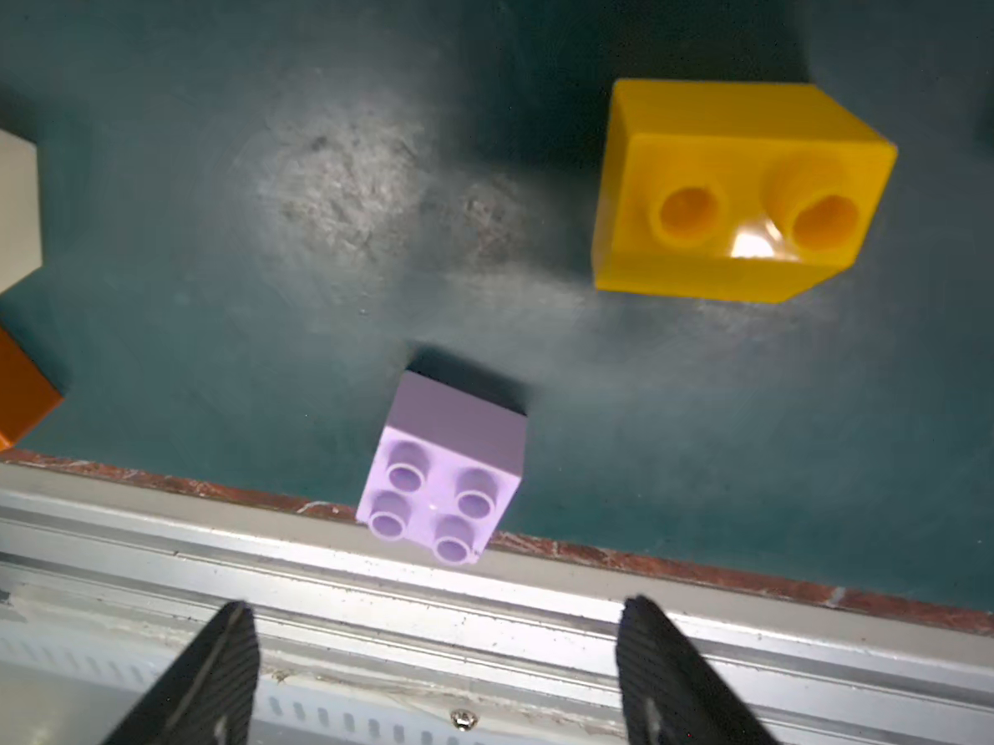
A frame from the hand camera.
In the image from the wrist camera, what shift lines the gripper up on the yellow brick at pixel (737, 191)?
4.2 centimetres right; 6.8 centimetres up.
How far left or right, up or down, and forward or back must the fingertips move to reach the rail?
9.7 centimetres right; 7.8 centimetres down; 5.1 centimetres forward.
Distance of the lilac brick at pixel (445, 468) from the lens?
12.4 centimetres.
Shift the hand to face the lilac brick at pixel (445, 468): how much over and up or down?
0.4 centimetres right; 0.5 centimetres up.
